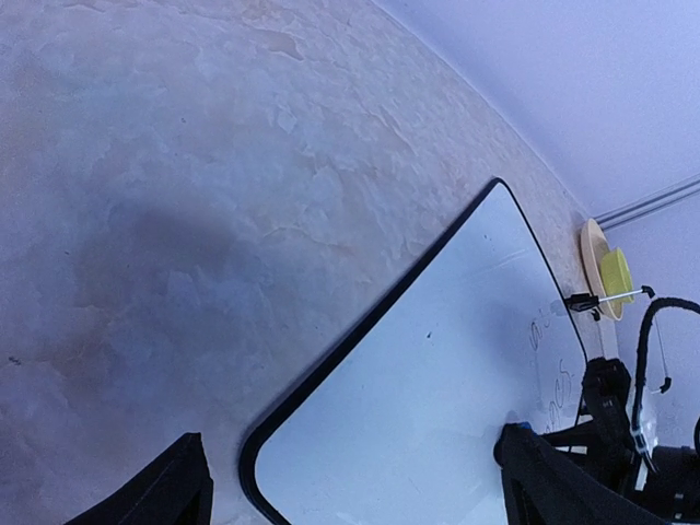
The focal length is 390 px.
**What distance is point (280, 403) from the camera at? Round it.**
Point (280, 403) appears at a camera distance of 17 centimeters.

**distance camera point (481, 233)
Round it.**
From the viewpoint of this photo, point (481, 233) is 35 centimeters away.

**Find the depth of point (370, 256). Round it.**
The scene depth at point (370, 256) is 25 centimeters.

